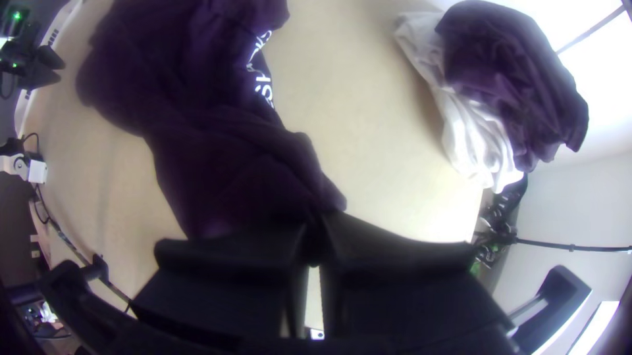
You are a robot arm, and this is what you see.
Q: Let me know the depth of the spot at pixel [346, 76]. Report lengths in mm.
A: 320 millimeters
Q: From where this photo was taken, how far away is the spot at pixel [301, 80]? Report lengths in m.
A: 0.312 meters
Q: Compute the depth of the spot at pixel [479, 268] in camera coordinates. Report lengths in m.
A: 1.105 meters
